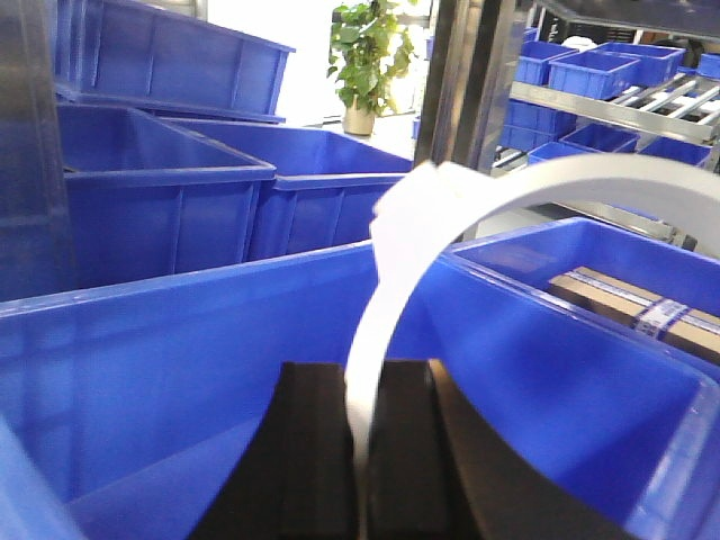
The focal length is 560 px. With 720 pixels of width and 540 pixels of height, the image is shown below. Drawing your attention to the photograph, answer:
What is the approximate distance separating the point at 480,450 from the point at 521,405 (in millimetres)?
454

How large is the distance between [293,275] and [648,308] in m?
0.532

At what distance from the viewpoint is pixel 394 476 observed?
3.34 inches

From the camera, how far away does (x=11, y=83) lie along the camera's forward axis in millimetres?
365

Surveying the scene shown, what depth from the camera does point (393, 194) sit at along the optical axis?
145mm

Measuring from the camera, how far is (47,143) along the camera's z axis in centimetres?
40.0

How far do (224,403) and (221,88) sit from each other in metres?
0.946

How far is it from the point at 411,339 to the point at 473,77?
41.0 centimetres

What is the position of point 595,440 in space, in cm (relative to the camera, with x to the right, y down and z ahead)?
(19.1, 15.5, 46.5)

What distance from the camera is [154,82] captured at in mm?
1141

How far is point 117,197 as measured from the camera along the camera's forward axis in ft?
1.900

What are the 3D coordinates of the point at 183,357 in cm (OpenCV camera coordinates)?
(-12.9, 7.7, 40.6)

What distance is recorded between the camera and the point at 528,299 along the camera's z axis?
49.7 cm

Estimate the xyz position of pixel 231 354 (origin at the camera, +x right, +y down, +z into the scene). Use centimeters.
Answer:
(-10.4, 8.2, 44.4)

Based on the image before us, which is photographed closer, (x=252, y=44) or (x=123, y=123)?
(x=123, y=123)

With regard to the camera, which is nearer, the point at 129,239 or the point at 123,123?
the point at 129,239

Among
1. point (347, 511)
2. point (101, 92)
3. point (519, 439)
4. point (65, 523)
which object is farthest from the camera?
point (101, 92)

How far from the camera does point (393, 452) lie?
89 mm

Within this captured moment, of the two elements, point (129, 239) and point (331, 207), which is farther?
point (331, 207)

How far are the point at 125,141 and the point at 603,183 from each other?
0.942 meters

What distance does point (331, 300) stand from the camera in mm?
528

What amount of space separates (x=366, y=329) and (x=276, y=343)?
391mm

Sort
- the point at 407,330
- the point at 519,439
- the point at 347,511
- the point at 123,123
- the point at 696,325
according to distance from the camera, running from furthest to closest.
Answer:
the point at 123,123, the point at 696,325, the point at 407,330, the point at 519,439, the point at 347,511
